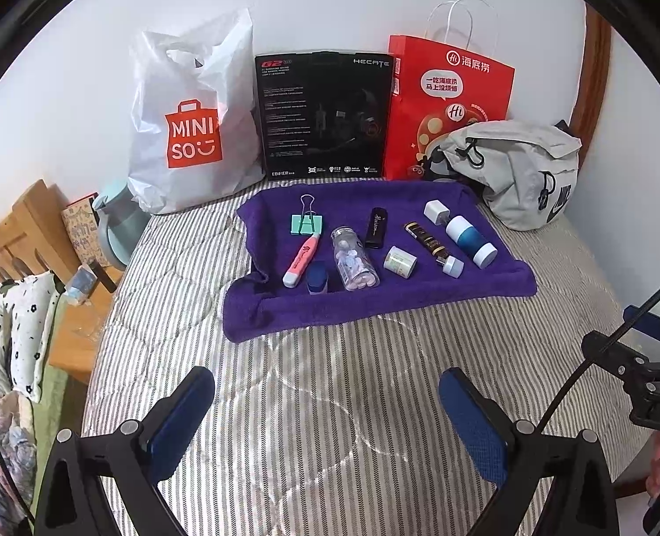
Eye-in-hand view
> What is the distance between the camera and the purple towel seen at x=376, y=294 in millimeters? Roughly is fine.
266
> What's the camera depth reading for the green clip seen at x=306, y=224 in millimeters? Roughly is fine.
366
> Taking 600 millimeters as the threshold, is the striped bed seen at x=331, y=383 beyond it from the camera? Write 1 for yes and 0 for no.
0
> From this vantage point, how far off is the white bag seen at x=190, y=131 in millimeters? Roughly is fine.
316
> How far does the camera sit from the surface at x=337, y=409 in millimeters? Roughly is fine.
222
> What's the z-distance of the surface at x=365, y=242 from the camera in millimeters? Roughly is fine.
350
